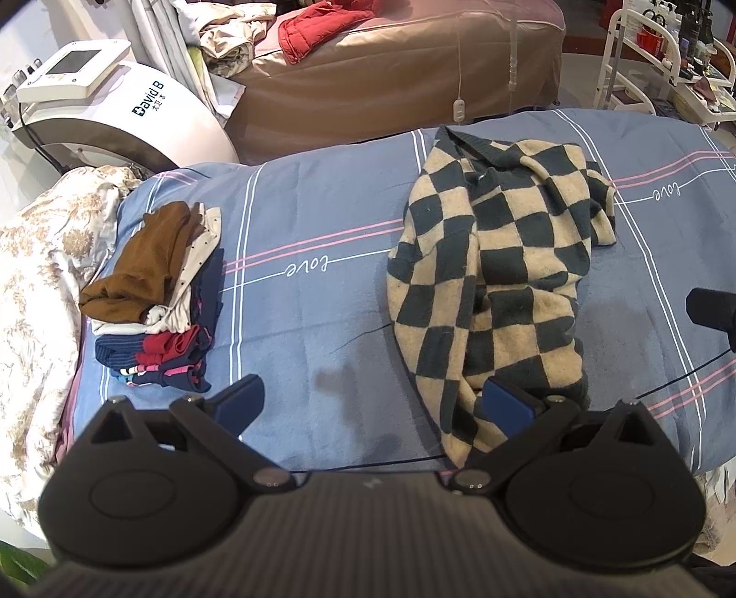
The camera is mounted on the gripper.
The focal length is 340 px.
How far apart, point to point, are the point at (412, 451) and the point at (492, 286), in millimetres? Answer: 209 mm
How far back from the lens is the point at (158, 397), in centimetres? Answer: 42.9 cm
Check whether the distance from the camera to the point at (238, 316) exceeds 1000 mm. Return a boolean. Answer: False
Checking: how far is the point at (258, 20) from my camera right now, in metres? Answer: 0.966 m
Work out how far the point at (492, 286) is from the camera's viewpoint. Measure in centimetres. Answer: 38.3 cm
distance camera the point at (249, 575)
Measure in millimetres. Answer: 36 mm
